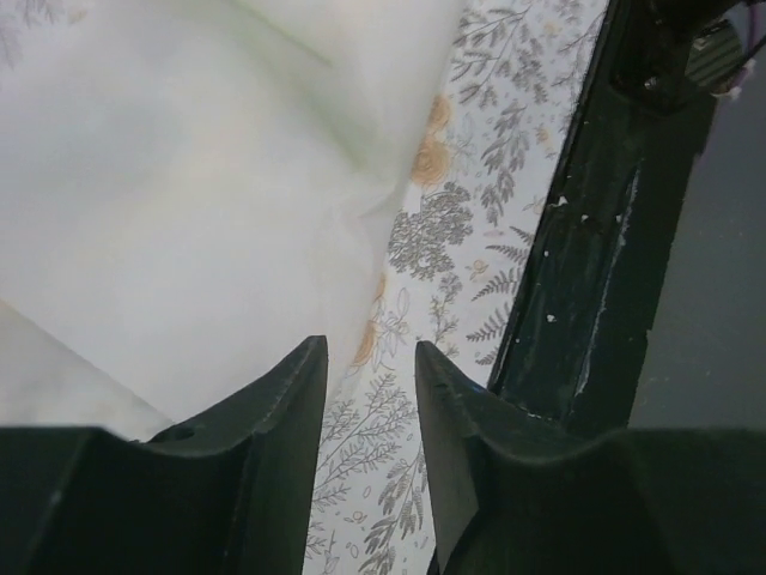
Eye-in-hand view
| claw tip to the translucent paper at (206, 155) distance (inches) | 8.9 |
